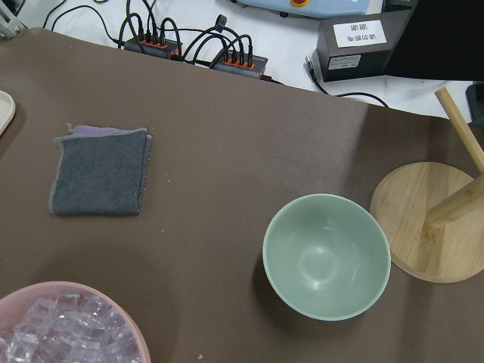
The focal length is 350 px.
is the pale green bowl over 6 centimeters wide
Reply YES or NO.
YES
Based on this photo, what's the distance between the wooden stand at 427,203 and the pale green bowl at 327,259 in cm? Leave out the unit.
14
